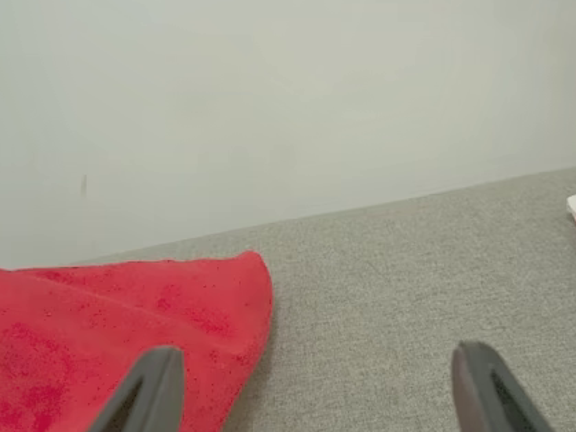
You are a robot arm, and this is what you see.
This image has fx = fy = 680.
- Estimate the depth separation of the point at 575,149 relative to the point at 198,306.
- 12.5 in
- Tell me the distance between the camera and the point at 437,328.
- 11.1 in
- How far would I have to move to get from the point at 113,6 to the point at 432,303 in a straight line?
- 15.3 in
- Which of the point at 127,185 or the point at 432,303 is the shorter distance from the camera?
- the point at 432,303
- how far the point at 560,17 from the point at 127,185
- 15.3 in
